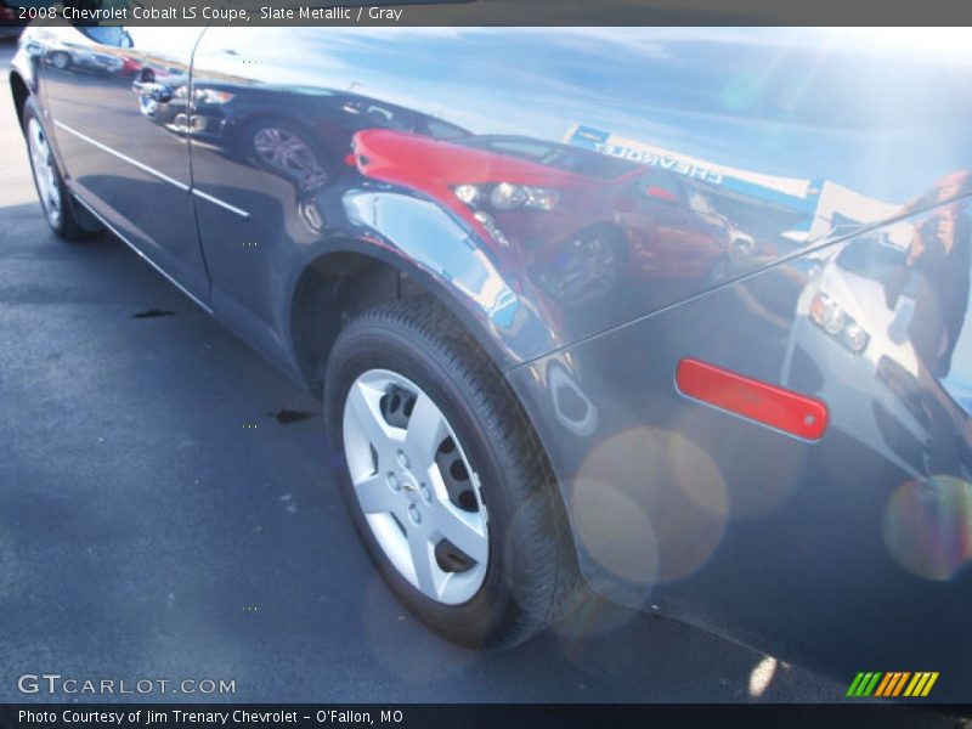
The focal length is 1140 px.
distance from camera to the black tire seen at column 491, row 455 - 5.6 ft.
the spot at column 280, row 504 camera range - 7.7 ft.
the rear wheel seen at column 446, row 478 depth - 6.2 ft.
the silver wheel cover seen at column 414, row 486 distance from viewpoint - 6.3 ft.
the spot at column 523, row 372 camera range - 5.4 ft.
